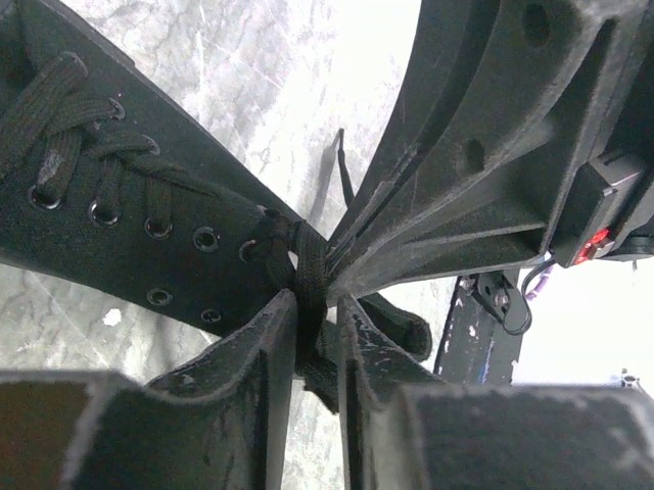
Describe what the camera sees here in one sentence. Dark gripper fingers at the bottom edge meet at a black lace next to a black panel with laced metal eyelets, with a large black plastic mechanical part on the right, over a pale marbled surface.
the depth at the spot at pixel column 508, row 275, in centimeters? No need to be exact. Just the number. 40
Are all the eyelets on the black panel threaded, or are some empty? Some are empty
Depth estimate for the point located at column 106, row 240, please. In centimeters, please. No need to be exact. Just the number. 14
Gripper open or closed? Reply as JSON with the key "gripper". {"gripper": "closed"}
